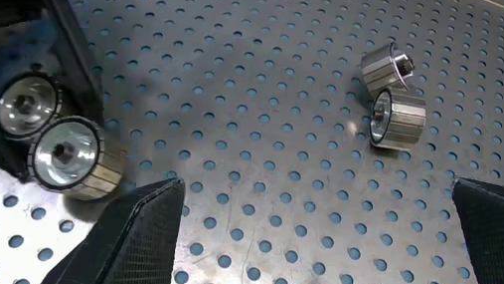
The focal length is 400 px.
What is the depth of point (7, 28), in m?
0.238
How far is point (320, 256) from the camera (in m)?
0.203
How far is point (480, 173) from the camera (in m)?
0.253
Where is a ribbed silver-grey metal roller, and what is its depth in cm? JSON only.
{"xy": [386, 66], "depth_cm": 23.7}
